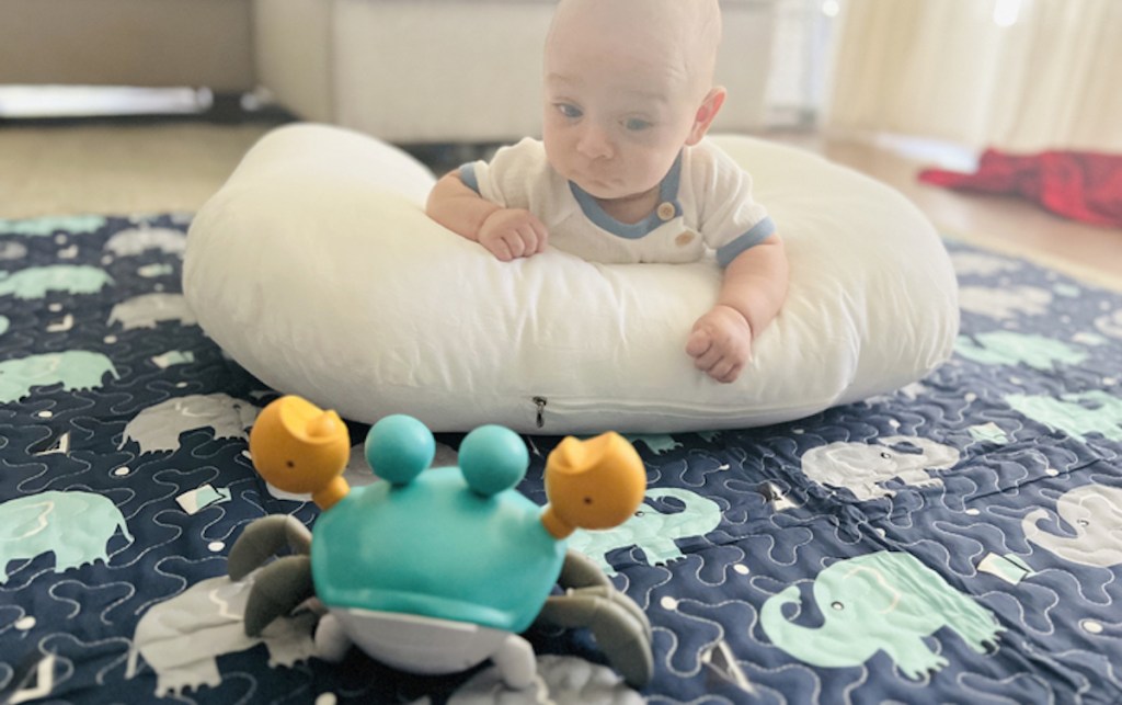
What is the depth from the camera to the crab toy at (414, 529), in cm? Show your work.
Edge pixels: (227, 574), (649, 622)
True size across the view ~ 26.7 cm
Size in the image = sqrt((649 - 227)**2 + (622 - 574)**2) = 425 px
Focal length ~ 910 px
Distance from the camera = focal length * true size / size in the image = 910 * 26.7 / 425 = 57.2 cm
